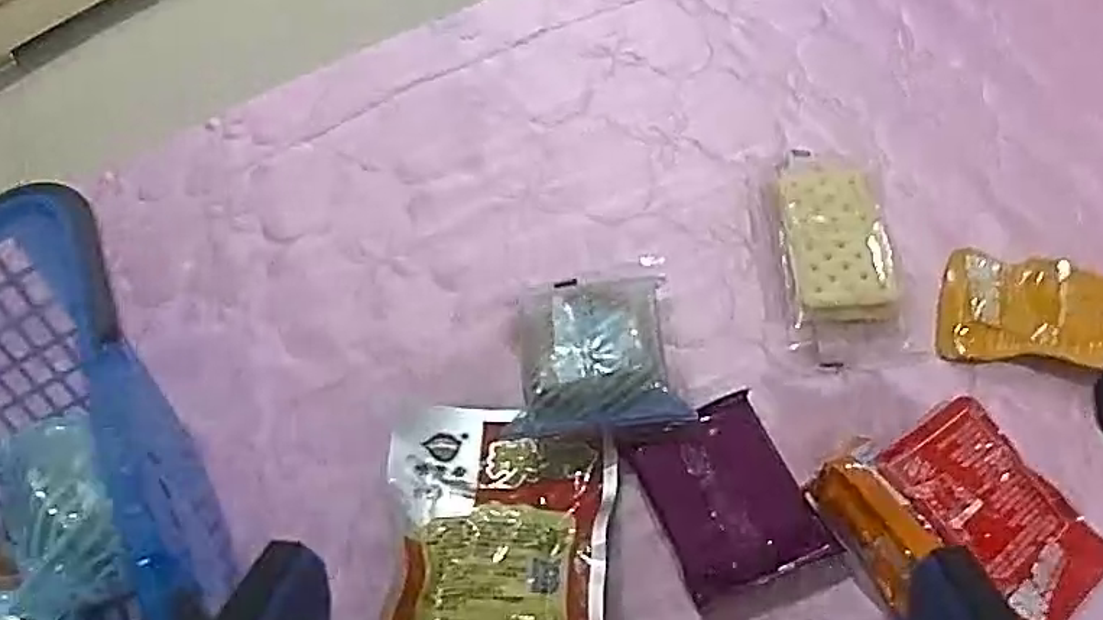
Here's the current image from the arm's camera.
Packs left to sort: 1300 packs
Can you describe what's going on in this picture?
Several packaged items, in wrappers of different colours, lie spread over a pink quilted surface. A blue plastic basket stands at the left with something in a clear wrapper inside it. Two dark gripper tips show at the bottom edge.
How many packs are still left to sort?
There are 1300 packs left to sort.
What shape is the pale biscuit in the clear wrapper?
Rectangular
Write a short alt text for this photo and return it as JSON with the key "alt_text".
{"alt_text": "Assorted packaged items on a pink quilted surface beside a blue plastic basket"}
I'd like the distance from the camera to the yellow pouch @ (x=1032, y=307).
33.7 centimeters
